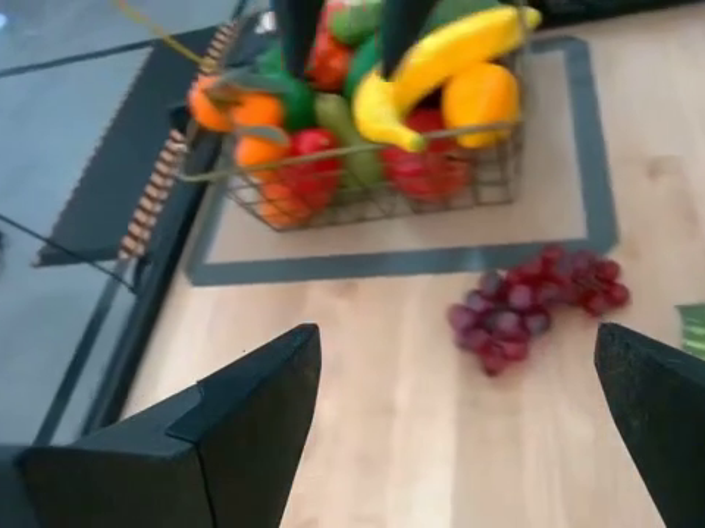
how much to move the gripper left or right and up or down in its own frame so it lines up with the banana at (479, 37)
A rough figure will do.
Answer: In gripper coordinates, pointing the fingers straight at the banana at (479, 37) calls for a shift of 4 centimeters right and 10 centimeters up.
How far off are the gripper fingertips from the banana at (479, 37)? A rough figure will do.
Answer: Roughly 32 centimeters.
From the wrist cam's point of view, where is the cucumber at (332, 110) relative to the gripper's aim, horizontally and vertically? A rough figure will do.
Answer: The move is 8 centimeters left and 4 centimeters up.
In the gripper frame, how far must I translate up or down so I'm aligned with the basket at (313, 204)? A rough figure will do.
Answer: For the arm to point straight at the basket at (313, 204), its up/down shift in the gripper's frame is 4 centimeters down.
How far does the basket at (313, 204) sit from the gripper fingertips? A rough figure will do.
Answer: The fingertips are 34 centimeters from the basket at (313, 204).
